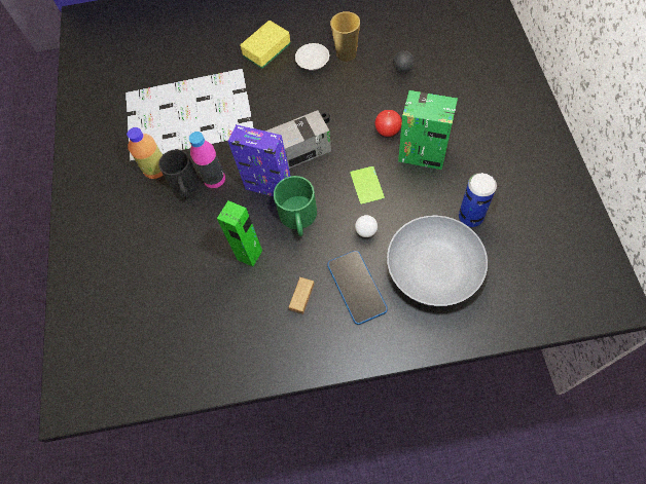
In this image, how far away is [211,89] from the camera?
4.566 feet

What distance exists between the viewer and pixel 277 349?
1092 mm

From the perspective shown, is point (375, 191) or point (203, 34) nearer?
point (375, 191)

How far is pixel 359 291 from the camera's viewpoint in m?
1.125

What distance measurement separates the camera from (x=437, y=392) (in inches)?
65.28

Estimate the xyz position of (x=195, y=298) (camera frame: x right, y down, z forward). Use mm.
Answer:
(-260, 116, 1151)

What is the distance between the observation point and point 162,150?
1.321 metres

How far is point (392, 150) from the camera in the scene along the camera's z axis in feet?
4.191

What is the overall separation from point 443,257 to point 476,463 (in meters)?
0.742

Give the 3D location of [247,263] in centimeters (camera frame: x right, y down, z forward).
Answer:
(-15.8, 4.5, 117.1)

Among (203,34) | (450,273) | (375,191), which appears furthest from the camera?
(203,34)

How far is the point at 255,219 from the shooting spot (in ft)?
4.011

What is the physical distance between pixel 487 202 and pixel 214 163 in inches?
22.32

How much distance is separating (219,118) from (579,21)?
813 mm

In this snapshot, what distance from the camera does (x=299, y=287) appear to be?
1.127 meters

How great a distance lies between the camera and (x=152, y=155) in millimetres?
1223

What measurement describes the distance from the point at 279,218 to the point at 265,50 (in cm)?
45.3

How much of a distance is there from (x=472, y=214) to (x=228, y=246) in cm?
51.0

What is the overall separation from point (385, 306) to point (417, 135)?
14.15 inches

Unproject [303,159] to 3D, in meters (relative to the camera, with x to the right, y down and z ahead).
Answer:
(-0.043, -0.186, 1.269)

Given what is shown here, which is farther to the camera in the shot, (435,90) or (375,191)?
(435,90)

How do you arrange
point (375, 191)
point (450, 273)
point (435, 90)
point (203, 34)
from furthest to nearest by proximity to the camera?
point (203, 34) > point (435, 90) > point (375, 191) > point (450, 273)
